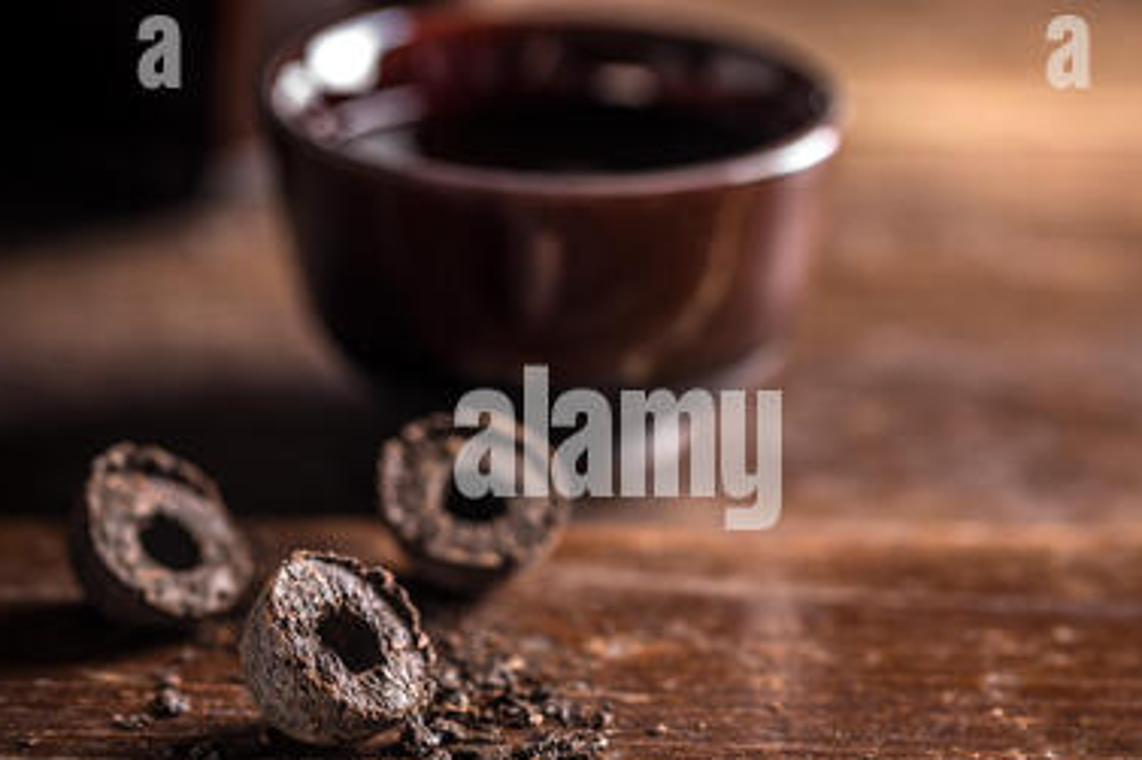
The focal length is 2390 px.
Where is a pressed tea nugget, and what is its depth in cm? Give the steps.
Location: (334, 649)
Opposite edges: (274, 576), (398, 725)
Size in pixels = sqrt((398 - 274)^2 + (725 - 576)^2) = 194 px
Real size ≈ 2.3 cm
Distance from the camera = focal length * real size / size in pixels = 2390 * 2.3 / 194 = 28.3 cm
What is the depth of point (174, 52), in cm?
42.1
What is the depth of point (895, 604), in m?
0.33
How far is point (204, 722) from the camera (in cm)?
29.4
